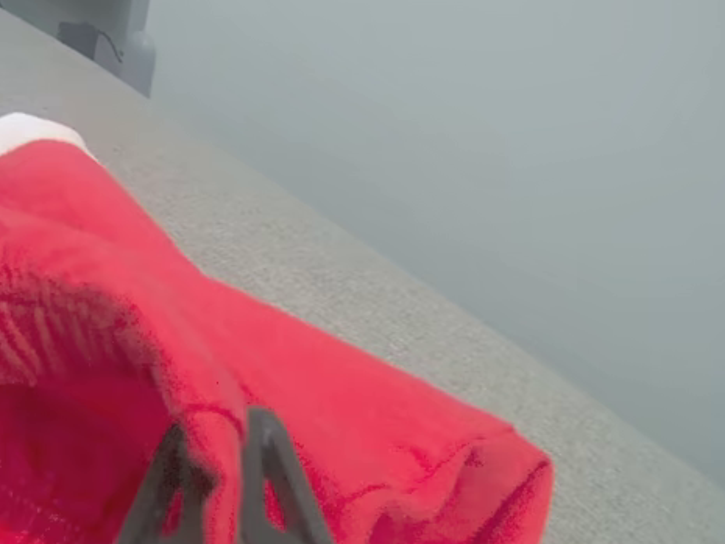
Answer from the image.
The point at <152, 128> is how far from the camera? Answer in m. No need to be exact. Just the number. 0.43
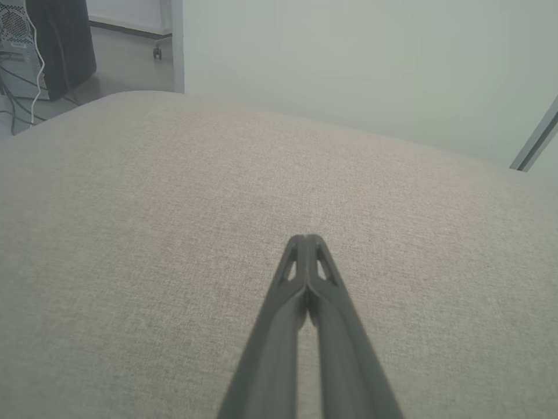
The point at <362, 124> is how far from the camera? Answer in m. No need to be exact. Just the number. 0.73
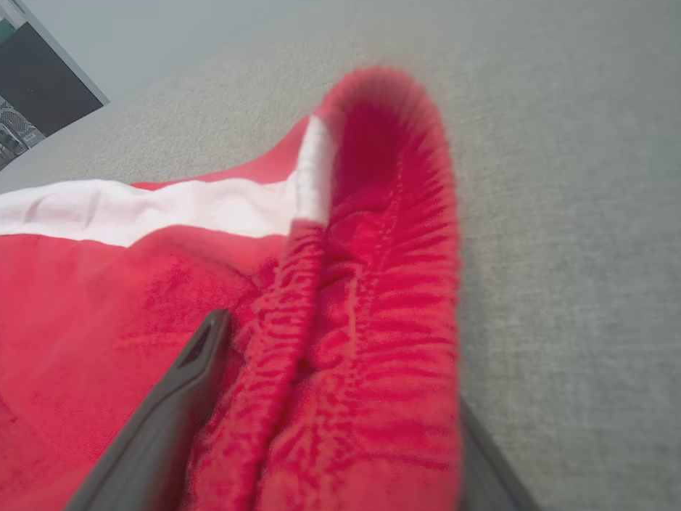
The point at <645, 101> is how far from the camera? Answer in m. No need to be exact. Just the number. 0.12
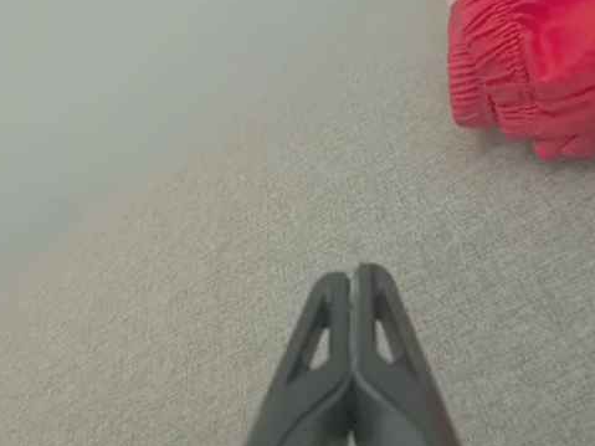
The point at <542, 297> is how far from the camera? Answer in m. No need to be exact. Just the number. 0.19
